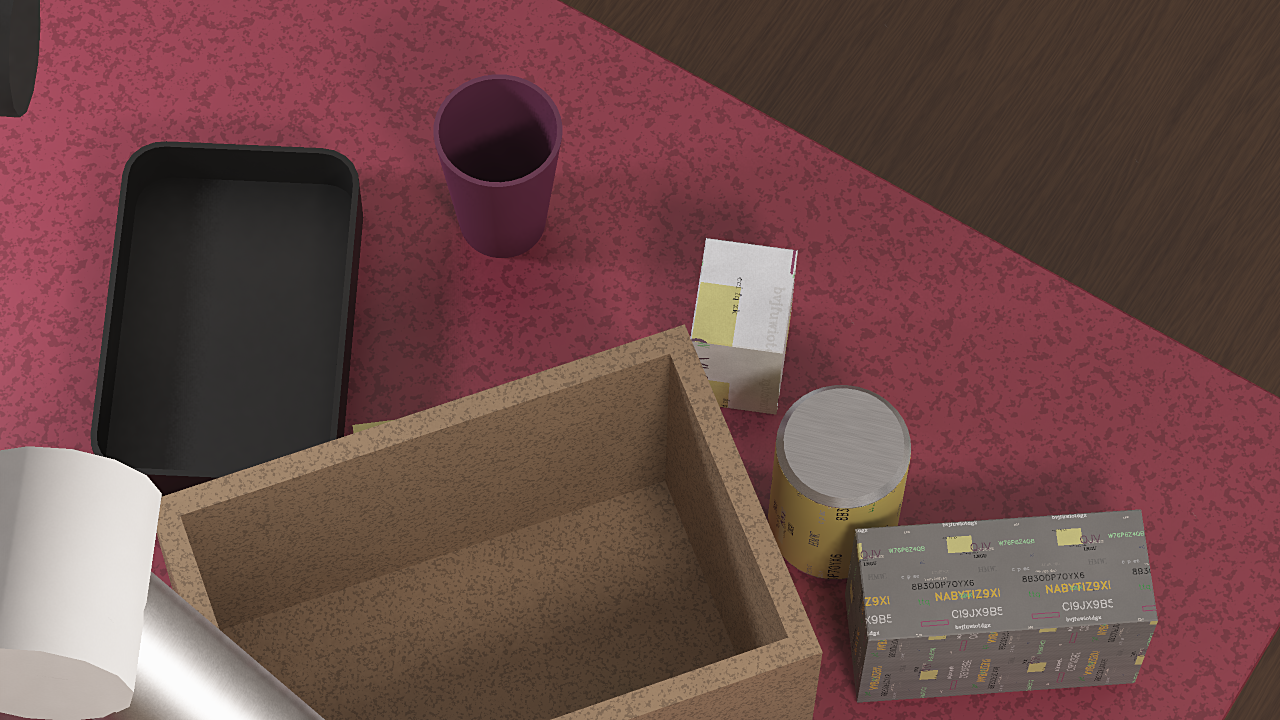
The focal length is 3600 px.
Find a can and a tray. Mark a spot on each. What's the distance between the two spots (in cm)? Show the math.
Can: at (836, 476), depth ≈ 195.5 cm
Tray: at (227, 309), depth ≈ 211.5 cm
Difference in the image plane ≈ 36.1 cm
Depth difference = 211.5 - 195.5 = 16.0 cm
Total distance = sqrt(difference in the image plane^2 + depth difference^2) = sqrt(36.1^2 + 16.0^2) = 39.5 cm
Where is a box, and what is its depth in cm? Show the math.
Position in the image: (999, 605)
Edge pixels: (847, 616), (1153, 594)
Span in pixels = sqrt((1153 - 847)^2 + (616 - 594)^2) = 307 px
True span ≈ 17.0 cm
Depth = focal length * true span / span in pixels = 3600 * 17.0 / 307 = 199.3 cm
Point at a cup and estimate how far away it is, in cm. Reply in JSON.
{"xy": [499, 149], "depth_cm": 212.3}
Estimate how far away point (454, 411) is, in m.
1.904
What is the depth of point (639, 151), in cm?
216.8
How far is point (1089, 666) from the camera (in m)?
1.991
